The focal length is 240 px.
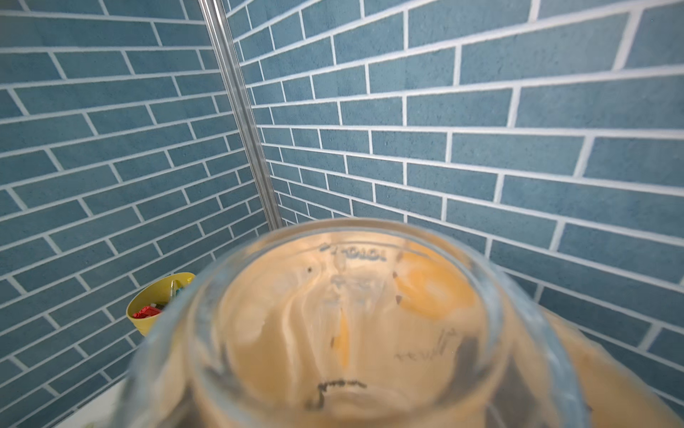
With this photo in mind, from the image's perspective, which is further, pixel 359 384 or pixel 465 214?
pixel 465 214

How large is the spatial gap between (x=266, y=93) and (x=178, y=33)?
188mm

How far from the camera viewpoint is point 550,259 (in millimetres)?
299

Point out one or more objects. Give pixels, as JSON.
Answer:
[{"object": "yellow pen cup", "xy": [155, 307]}]

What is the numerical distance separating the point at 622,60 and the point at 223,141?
65.3 cm

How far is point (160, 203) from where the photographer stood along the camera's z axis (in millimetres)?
522

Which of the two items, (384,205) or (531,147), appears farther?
(384,205)

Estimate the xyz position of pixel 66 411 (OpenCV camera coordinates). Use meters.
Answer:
(-0.558, 0.352, 0.479)

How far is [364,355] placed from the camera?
3.83 inches

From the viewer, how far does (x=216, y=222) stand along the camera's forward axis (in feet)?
2.014

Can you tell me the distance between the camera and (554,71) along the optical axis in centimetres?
23.4

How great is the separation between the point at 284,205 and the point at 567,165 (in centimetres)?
62.0

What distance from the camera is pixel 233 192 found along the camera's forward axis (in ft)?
2.056

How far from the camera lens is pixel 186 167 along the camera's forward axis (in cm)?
53.9

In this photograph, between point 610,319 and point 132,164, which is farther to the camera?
point 132,164

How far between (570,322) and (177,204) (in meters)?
0.727

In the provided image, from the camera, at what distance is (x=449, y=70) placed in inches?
11.80

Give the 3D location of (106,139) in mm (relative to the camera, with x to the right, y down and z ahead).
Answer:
(-443, -142, 444)
